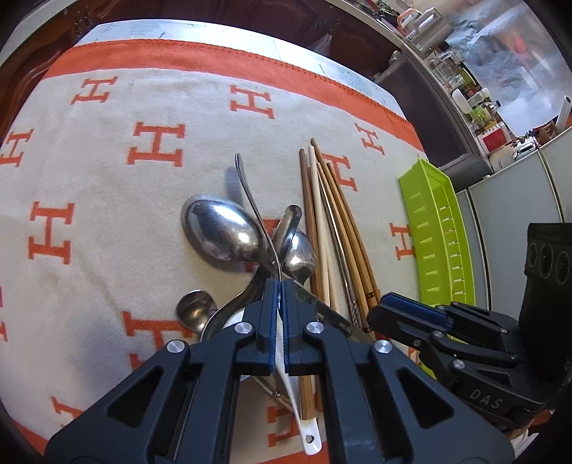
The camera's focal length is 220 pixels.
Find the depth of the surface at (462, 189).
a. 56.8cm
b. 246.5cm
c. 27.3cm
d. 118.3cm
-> a
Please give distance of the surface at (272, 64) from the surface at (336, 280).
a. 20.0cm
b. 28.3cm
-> b
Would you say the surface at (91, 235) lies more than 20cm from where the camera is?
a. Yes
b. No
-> b
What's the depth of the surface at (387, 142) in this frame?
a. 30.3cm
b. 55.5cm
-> a
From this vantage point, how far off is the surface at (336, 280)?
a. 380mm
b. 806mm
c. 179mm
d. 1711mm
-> c
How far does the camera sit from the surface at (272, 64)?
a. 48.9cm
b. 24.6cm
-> b
